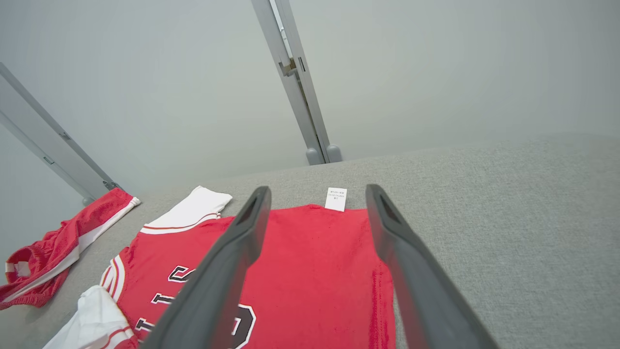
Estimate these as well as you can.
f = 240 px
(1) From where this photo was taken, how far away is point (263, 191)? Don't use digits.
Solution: ten centimetres
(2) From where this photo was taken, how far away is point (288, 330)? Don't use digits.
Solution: twenty-three centimetres
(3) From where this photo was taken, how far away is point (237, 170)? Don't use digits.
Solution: eighty-nine centimetres
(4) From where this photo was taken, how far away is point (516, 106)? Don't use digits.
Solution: fifty-six centimetres
